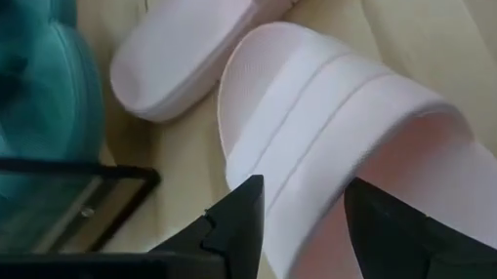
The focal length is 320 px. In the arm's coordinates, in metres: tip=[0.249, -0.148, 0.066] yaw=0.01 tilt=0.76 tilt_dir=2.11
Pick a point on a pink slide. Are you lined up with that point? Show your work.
Pink slide: at (328, 121)
Spot straight below the gripper: (305, 188)
Offset right in the image ≈ 0.010 m
Offset up in the image ≈ 0.024 m
Image right, in the arm's axes = (cos(yaw), sin(yaw)) = (cos(0.01), sin(0.01)) = (1.000, 0.010)
Image up, in the arm's axes = (-sin(yaw), cos(yaw)) = (-0.010, 1.000)
Move = offset right × image right + offset up × image up = 0.010 × (1.000, 0.010) + 0.024 × (-0.010, 1.000) = (0.010, 0.024) m
Target = tip + move = (0.249, -0.148) + (0.010, 0.024) = (0.259, -0.124) m
Distance to move = √(0.010² + 0.024²) = 0.026 m
Lined up (within 0.02 m)? 0.026 ≥ 0.02, so no
